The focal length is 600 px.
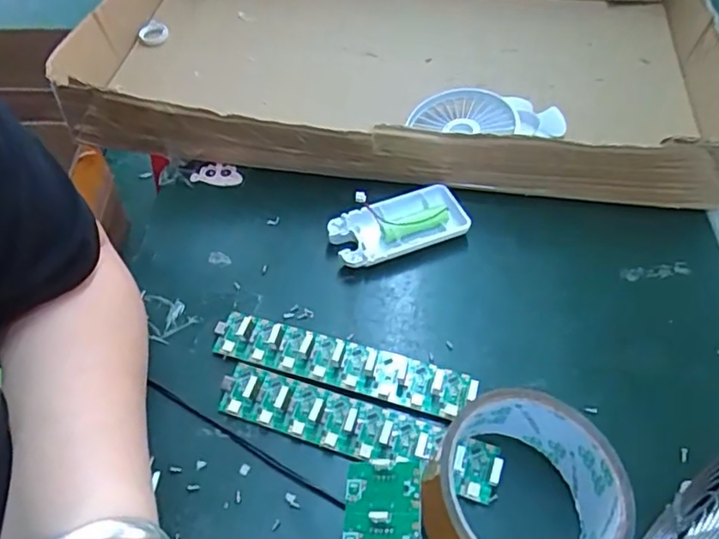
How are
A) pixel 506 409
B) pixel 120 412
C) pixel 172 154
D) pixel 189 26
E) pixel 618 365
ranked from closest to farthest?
1. pixel 120 412
2. pixel 506 409
3. pixel 618 365
4. pixel 172 154
5. pixel 189 26

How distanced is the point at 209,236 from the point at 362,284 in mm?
118

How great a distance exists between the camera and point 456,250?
42.9cm

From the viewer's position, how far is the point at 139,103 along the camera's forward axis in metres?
0.437

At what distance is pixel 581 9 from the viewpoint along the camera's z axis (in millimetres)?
601

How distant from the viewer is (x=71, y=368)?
0.920 ft

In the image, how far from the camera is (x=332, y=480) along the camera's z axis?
0.328m

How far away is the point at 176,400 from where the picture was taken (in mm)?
353

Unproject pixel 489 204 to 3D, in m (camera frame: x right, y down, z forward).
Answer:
(0.098, -0.050, 0.457)

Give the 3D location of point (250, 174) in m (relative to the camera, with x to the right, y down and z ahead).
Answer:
(-0.086, -0.075, 0.465)

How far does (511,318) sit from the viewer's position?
390 mm

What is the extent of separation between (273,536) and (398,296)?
0.164 meters

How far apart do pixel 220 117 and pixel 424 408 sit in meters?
0.244

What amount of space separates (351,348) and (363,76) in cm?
30.7

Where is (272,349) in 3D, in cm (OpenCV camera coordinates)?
(-5.3, 4.8, 36.6)

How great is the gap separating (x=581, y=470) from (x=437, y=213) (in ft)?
0.621

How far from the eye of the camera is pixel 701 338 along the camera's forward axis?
1.255 feet

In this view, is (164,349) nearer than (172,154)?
Yes

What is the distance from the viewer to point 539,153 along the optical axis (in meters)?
0.419

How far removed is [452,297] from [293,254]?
0.114 meters

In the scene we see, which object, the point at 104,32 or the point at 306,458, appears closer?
the point at 306,458

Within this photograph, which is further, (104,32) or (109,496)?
(104,32)

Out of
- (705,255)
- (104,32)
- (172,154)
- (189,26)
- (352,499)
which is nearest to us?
(352,499)
